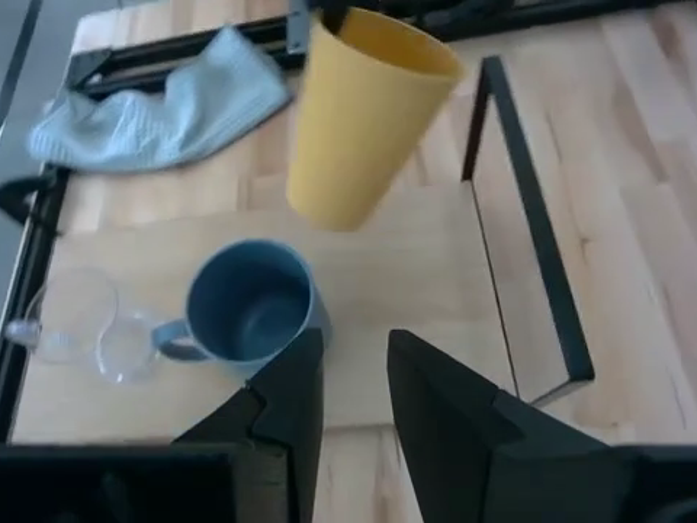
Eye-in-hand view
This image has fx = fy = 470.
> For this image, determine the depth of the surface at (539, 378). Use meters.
0.385 meters
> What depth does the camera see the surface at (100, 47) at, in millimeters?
625 millimeters
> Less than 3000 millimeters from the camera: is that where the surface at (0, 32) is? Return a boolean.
True
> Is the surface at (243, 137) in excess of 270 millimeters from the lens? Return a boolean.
True
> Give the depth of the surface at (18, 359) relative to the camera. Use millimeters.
439 millimeters
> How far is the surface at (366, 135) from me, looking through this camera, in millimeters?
233 millimeters
